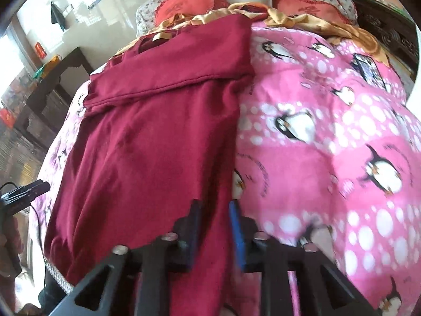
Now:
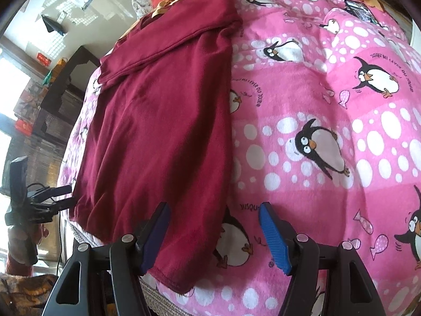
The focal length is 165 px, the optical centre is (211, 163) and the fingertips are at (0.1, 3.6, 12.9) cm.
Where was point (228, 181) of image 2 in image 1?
[227, 280]
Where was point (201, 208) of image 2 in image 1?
[200, 297]
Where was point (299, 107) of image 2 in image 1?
[305, 205]
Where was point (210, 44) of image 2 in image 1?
[215, 98]
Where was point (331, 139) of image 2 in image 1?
[327, 236]
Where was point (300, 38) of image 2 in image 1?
[315, 110]
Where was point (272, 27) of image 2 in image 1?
[287, 91]
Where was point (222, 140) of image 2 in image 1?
[222, 235]
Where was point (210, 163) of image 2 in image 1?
[208, 257]
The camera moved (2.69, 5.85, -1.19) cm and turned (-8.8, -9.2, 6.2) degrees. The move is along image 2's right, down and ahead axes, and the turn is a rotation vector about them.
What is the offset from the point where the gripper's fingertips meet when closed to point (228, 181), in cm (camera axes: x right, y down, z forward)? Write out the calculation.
In image 1: (227, 280)
Lens distortion: too large to triangulate
Depth by eye: about 13.1 cm
Right of the camera = (x - centre x) * depth / focal length = (228 - 211) * 13.1 / 165 = 1.3 cm
Down from the camera = (y - centre y) * depth / focal length = (181 - 163) * 13.1 / 165 = 1.4 cm
Offset = (right, down, depth) - fingertips = (1.3, 1.4, 13.1) - (0.1, 3.6, 12.9) = (1.2, -2.2, 0.2) cm
If I closed now, would that point be between the fingertips? no
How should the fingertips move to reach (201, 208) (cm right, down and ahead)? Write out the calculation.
In image 1: (200, 297)
Lens distortion: too large to triangulate
Depth by eye: about 13.1 cm
Right of the camera = (x - centre x) * depth / focal length = (201 - 211) * 13.1 / 165 = -0.8 cm
Down from the camera = (y - centre y) * depth / focal length = (208 - 163) * 13.1 / 165 = 3.6 cm
Offset = (right, down, depth) - fingertips = (-0.8, 3.6, 13.1) - (0.1, 3.6, 12.9) = (-0.9, 0.0, 0.2) cm
If I closed now, would that point be between the fingertips? yes
